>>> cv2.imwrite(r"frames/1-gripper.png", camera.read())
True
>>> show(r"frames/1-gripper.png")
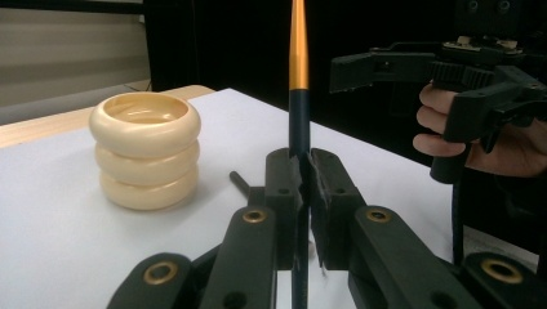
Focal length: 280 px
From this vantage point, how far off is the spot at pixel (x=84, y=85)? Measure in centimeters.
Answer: About 141.6 cm
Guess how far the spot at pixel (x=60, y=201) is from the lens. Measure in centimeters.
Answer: About 28.1 cm
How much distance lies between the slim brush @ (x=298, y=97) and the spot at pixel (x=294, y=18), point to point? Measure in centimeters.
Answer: About 2.7 cm
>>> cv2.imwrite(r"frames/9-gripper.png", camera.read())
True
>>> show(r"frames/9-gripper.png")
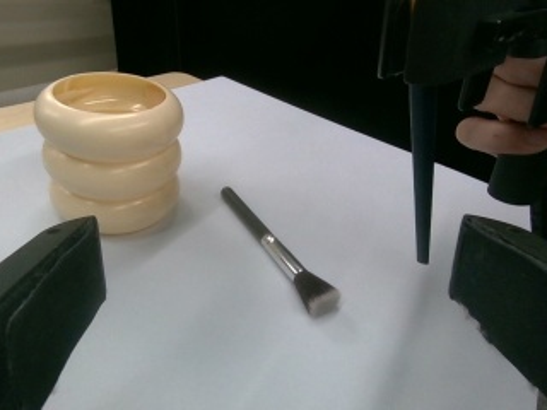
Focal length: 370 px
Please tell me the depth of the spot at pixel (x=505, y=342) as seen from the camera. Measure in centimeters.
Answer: About 8.1 cm
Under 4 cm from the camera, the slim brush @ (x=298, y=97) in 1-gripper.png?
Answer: No
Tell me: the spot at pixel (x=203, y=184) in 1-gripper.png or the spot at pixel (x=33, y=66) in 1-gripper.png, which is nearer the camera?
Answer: The spot at pixel (x=203, y=184) in 1-gripper.png
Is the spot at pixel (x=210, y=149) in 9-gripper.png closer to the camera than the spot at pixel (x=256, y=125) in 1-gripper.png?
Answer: Yes
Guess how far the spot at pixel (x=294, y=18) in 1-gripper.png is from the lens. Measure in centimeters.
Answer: About 9.3 cm
